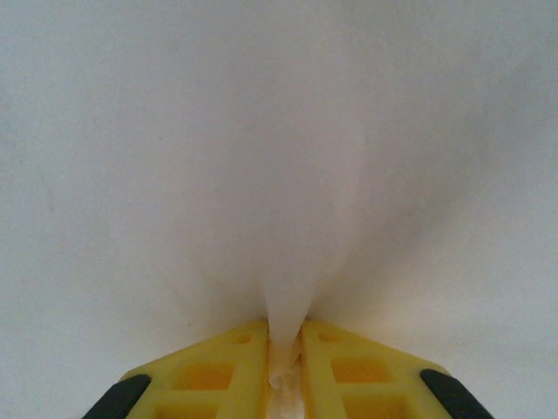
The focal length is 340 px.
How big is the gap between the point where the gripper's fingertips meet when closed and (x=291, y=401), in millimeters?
16

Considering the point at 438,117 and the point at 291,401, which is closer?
the point at 438,117

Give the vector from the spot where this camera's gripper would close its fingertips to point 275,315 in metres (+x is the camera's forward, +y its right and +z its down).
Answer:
(-0.010, -0.003, -0.009)

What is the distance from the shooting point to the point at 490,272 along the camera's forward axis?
7.7 centimetres

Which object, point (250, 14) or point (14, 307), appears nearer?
point (250, 14)

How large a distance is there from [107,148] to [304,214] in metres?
0.045

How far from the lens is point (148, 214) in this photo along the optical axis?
0.078 meters

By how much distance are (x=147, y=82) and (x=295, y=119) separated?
0.100ft

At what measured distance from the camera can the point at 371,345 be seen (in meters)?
0.074

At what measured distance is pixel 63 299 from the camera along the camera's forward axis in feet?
0.285

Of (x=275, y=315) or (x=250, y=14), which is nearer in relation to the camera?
(x=250, y=14)

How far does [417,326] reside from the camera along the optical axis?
0.083 metres

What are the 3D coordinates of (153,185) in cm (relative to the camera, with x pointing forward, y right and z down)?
(7.6, -2.8, -0.5)

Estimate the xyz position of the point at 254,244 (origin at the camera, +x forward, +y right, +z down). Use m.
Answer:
(0.079, -0.006, 0.008)

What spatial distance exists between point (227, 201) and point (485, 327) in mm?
68

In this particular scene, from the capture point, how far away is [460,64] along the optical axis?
6.3 cm

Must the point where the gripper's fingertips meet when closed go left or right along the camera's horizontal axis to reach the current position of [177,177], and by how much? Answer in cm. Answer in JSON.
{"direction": "left", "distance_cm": 2.4}

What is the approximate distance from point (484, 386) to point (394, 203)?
0.185ft

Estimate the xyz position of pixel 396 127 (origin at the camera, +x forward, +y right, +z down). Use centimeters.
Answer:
(6.8, 2.3, -1.6)

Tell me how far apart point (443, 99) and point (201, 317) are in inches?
2.89

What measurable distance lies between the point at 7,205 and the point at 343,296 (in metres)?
0.082

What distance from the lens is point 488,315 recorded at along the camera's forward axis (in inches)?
3.18

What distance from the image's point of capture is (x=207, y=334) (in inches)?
3.47

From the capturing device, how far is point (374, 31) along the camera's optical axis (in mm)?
62
